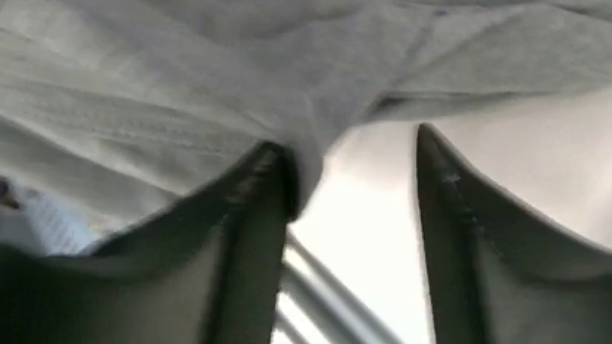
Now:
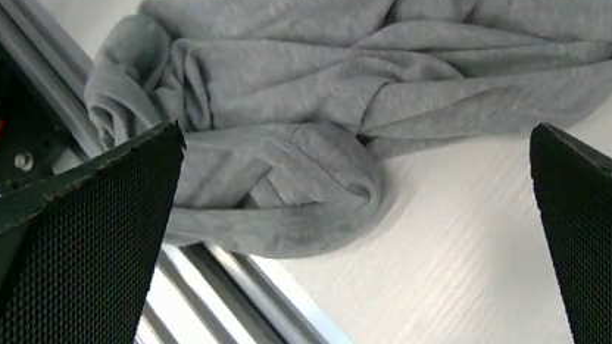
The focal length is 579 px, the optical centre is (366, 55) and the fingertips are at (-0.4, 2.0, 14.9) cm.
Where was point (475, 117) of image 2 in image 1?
[521, 68]
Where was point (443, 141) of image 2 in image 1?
[487, 100]
